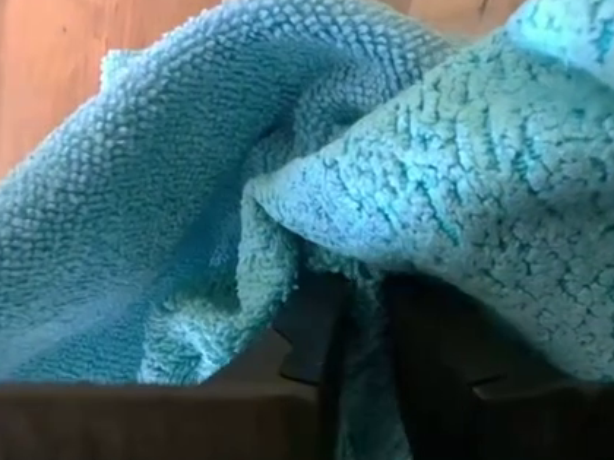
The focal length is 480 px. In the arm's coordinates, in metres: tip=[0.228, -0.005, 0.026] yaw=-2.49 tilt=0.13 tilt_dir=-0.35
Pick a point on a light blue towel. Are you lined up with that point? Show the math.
Light blue towel: pixel (546, 164)
Spot straight below the gripper: (370, 292)
Offset right in the image ≈ 0.024 m
Offset up in the image ≈ 0.035 m
Image right, in the arm's axes = (cos(yaw), sin(yaw)) = (cos(-2.49), sin(-2.49)) = (-0.795, -0.606)
Image up, in the arm's axes = (-sin(yaw), cos(yaw)) = (0.606, -0.795)
Move = offset right · image right + offset up · image up = 0.024 · (-0.795, -0.606) + 0.035 · (0.606, -0.795) = (0.002, -0.042) m
Goal = tip + move = (0.228, -0.005) + (0.002, -0.042) = (0.230, -0.047) m
Length of the move = √(0.002² + (-0.042)²) = 0.042 m
Lined up (within 0.02 m)? 0.042 ≥ 0.02, so no
